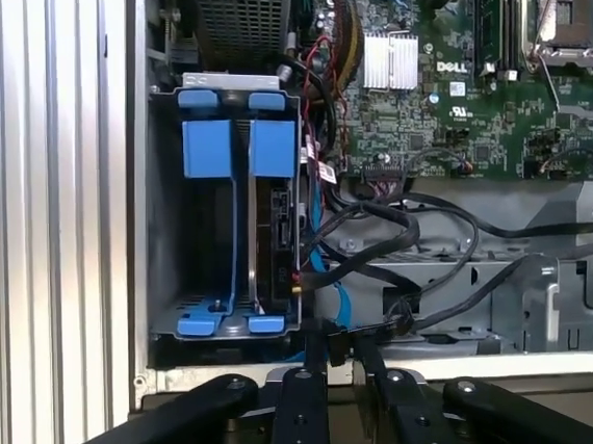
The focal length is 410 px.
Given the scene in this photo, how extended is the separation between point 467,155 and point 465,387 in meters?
0.277

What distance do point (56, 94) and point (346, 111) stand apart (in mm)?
233

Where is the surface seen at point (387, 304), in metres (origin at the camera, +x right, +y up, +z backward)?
(0.057, -0.051, -0.254)

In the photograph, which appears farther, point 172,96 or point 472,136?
point 472,136

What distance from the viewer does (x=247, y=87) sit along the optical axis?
0.190 m

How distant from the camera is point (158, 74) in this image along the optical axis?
0.195m

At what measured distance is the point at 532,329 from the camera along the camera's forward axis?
0.702 feet

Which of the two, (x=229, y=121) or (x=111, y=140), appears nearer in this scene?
(x=229, y=121)

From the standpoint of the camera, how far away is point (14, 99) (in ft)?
1.082

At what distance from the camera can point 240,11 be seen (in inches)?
9.16

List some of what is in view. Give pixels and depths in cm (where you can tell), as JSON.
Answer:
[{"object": "small dark wire connector", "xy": [338, 342]}, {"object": "disk", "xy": [279, 242], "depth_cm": 19.7}, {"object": "blue wire", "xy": [343, 306]}]

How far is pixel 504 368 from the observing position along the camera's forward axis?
189 millimetres

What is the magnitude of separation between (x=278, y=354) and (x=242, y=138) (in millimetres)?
107

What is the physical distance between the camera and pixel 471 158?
0.340 metres

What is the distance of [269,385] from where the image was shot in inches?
4.35

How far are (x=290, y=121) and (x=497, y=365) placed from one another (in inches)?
5.91

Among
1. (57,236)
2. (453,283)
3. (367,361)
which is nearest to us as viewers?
(367,361)

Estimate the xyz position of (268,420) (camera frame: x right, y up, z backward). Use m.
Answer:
(-0.007, -0.048, -0.098)
